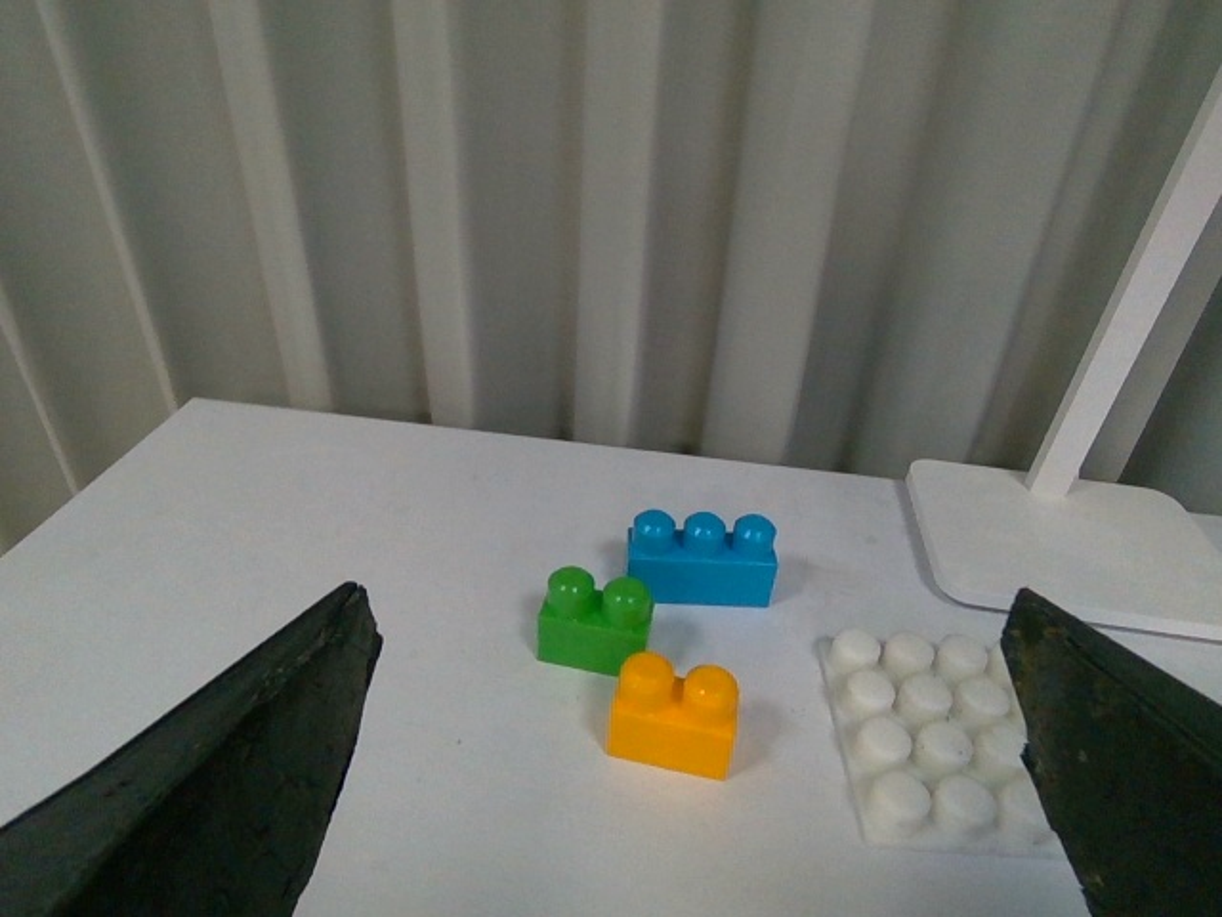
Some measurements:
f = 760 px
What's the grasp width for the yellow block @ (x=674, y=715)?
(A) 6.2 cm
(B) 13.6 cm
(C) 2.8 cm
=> (A)
